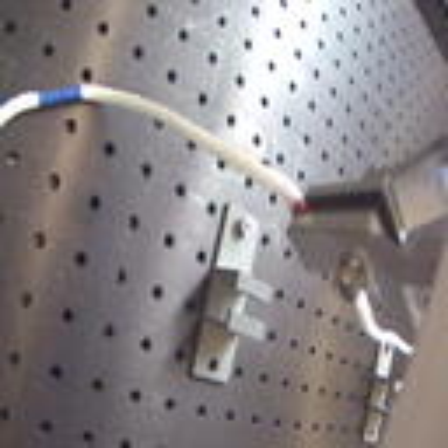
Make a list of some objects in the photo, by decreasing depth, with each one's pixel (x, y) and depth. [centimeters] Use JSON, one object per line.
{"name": "metal bracket", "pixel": [379, 407], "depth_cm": 35.7}
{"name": "metal bracket", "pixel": [225, 320], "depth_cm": 21.5}

